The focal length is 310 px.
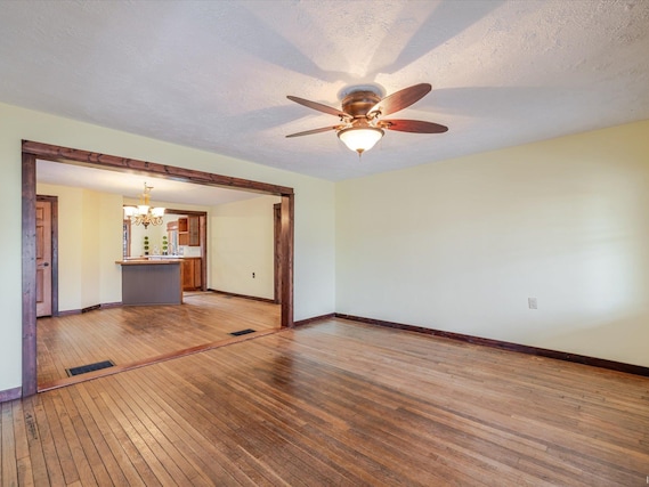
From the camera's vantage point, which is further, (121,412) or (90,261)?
(90,261)

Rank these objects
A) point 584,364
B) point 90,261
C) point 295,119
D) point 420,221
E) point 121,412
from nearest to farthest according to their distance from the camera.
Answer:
point 121,412, point 295,119, point 584,364, point 420,221, point 90,261

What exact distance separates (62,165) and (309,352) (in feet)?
13.4

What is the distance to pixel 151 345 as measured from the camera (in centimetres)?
384

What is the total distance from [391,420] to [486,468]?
24.9 inches

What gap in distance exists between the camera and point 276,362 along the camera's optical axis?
11.1 feet

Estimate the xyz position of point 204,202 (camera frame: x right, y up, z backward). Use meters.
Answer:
(-2.99, 1.02, -7.62)

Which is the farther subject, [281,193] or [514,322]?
[281,193]

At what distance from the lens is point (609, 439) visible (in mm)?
2108

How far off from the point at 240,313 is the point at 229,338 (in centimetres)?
160

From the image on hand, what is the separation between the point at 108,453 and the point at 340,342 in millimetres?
2713

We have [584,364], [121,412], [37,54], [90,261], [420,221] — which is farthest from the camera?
[90,261]

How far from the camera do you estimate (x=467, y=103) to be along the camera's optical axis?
2.63 m

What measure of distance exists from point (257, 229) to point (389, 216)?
10.9ft

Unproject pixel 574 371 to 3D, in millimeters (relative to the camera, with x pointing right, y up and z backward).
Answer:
(2469, -1268, -3245)

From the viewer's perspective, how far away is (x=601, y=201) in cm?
336

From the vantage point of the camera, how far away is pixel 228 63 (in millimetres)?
1966

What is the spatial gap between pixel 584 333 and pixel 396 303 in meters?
2.17

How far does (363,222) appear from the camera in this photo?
527 cm

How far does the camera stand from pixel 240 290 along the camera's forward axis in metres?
7.46

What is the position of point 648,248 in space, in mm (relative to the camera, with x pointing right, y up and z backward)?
(3075, -43, -3151)

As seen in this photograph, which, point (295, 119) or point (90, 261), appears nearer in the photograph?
point (295, 119)

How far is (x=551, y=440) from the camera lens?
2.08 metres
